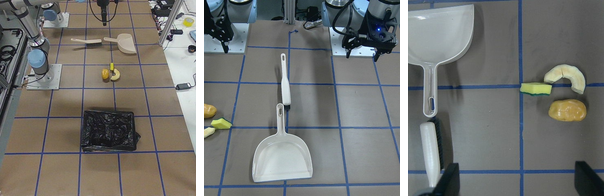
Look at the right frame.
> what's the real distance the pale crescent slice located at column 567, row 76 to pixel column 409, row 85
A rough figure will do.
434 mm
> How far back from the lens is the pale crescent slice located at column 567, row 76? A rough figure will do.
501 mm
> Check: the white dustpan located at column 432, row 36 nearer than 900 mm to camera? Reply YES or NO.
YES
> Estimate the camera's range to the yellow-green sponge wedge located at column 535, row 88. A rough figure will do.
476 mm
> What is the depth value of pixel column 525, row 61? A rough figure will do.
524 mm
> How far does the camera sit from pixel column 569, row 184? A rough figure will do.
531 mm
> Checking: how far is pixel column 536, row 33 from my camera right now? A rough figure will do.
521 mm
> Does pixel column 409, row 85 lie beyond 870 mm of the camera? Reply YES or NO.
NO
